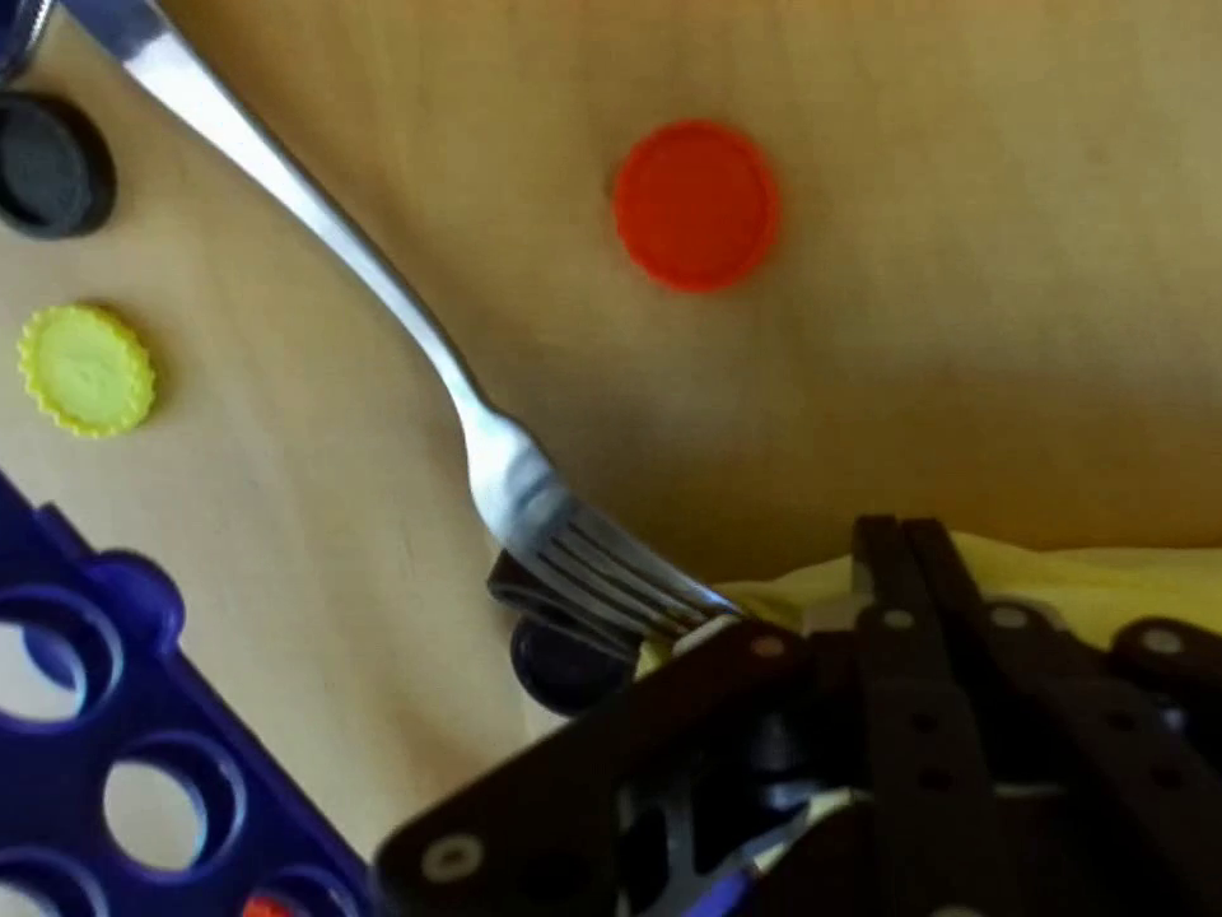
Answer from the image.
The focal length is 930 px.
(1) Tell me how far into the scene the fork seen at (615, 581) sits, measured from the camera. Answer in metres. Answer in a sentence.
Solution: The z-distance from the camera to the fork seen at (615, 581) is 0.195 metres.
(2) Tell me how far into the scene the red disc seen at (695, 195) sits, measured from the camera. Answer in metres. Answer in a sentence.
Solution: The z-distance from the camera to the red disc seen at (695, 195) is 0.176 metres.
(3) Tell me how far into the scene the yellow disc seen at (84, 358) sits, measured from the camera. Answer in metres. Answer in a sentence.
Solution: The z-distance from the camera to the yellow disc seen at (84, 358) is 0.219 metres.
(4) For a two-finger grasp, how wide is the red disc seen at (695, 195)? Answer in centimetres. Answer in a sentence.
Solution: Measured across, the red disc seen at (695, 195) comes to 3.1 centimetres.
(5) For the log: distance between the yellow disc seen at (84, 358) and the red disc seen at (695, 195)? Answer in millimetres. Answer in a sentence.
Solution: distance from the yellow disc seen at (84, 358) to the red disc seen at (695, 195) is roughly 154 millimetres
